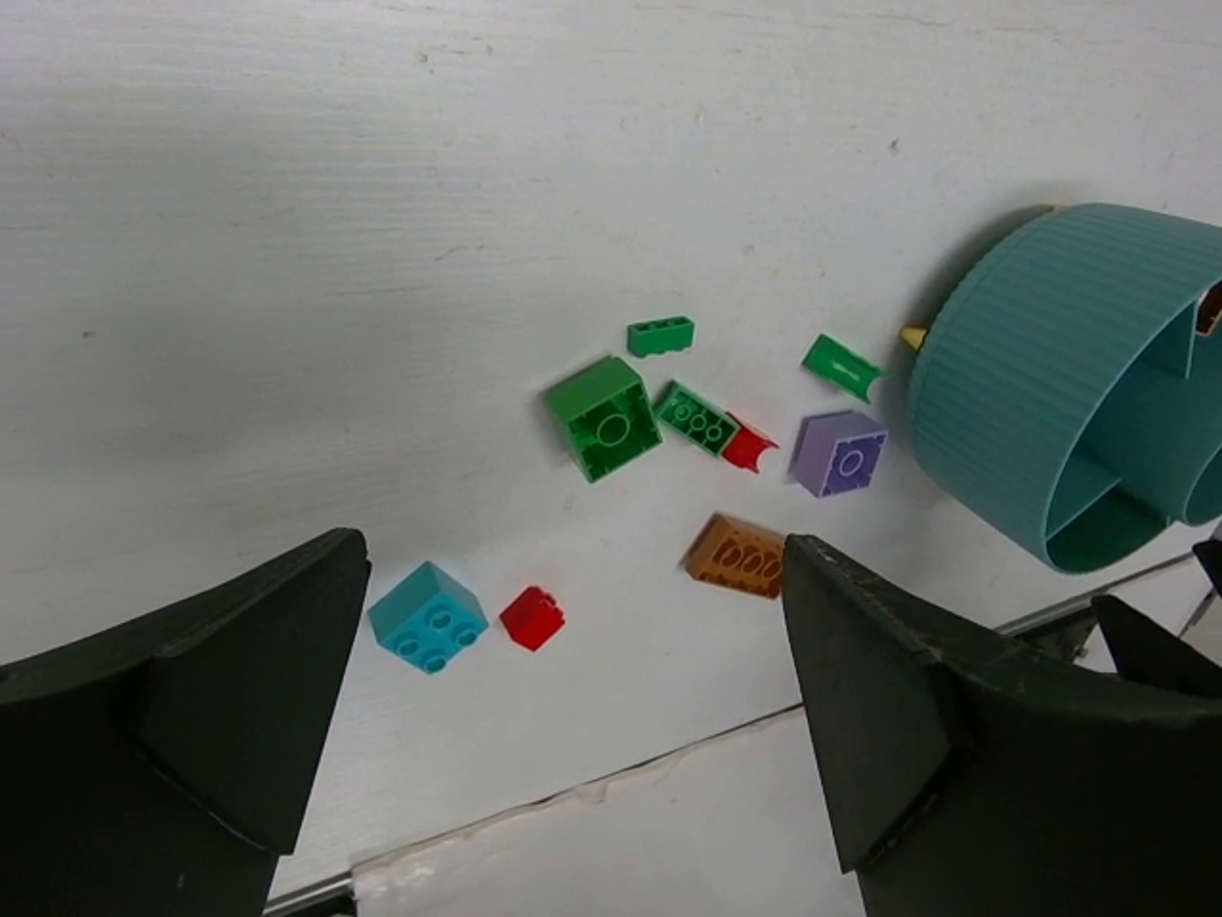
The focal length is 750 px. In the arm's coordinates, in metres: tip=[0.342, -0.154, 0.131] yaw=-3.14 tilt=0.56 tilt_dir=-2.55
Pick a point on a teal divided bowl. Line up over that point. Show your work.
Teal divided bowl: at (1066, 386)
Going straight down, the gripper lands at: (408, 332)
Offset right in the picture ≈ 0.217 m
Offset up in the picture ≈ -0.030 m
Picture right, in the arm's axes = (cos(yaw), sin(yaw)) = (cos(-3.14), sin(-3.14)) = (-1.000, -0.002)
Picture up, in the arm's axes = (-sin(yaw), cos(yaw)) = (0.002, -1.000)
Move = offset right × picture right + offset up × picture up = 0.217 × (-1.000, -0.002) + (-0.030) × (0.002, -1.000) = (-0.217, 0.030) m
Target = tip + move = (0.342, -0.154) + (-0.217, 0.030) = (0.125, -0.124) m
Distance to move = √((-0.217)² + 0.030²) = 0.219 m
Already lined up (within 0.02 m)? 0.219 ≥ 0.02, so no
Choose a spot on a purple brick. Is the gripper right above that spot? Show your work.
Purple brick: at (837, 449)
Going straight down, the gripper lands at: (408, 332)
Offset right in the picture ≈ 0.176 m
Offset up in the picture ≈ -0.082 m
Picture right, in the arm's axes = (cos(yaw), sin(yaw)) = (cos(-3.14), sin(-3.14)) = (-1.000, -0.002)
Picture up, in the arm's axes = (-sin(yaw), cos(yaw)) = (0.002, -1.000)
Move = offset right × picture right + offset up × picture up = 0.176 × (-1.000, -0.002) + (-0.082) × (0.002, -1.000) = (-0.176, 0.082) m
Target = tip + move = (0.342, -0.154) + (-0.176, 0.082) = (0.166, -0.072) m
Distance to move = √((-0.176)² + 0.082²) = 0.194 m
Lined up (within 0.02 m)? 0.194 ≥ 0.02, so no
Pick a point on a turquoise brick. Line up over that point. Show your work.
Turquoise brick: at (430, 616)
Going straight down, the gripper lands at: (408, 332)
Offset right in the picture ≈ -0.011 m (measured in the arm's xy plane; from this camera angle, the point appears right of the landing spot)
Offset up in the picture ≈ -0.104 m
Picture right, in the arm's axes = (cos(yaw), sin(yaw)) = (cos(-3.14), sin(-3.14)) = (-1.000, -0.002)
Picture up, in the arm's axes = (-sin(yaw), cos(yaw)) = (0.002, -1.000)
Move = offset right × picture right + offset up × picture up = -0.011 × (-1.000, -0.002) + (-0.104) × (0.002, -1.000) = (0.011, 0.104) m
Target = tip + move = (0.342, -0.154) + (0.011, 0.104) = (0.353, -0.050) m
Distance to move = √(0.011² + 0.104²) = 0.105 m
Already lined up (within 0.02 m)? 0.105 ≥ 0.02, so no
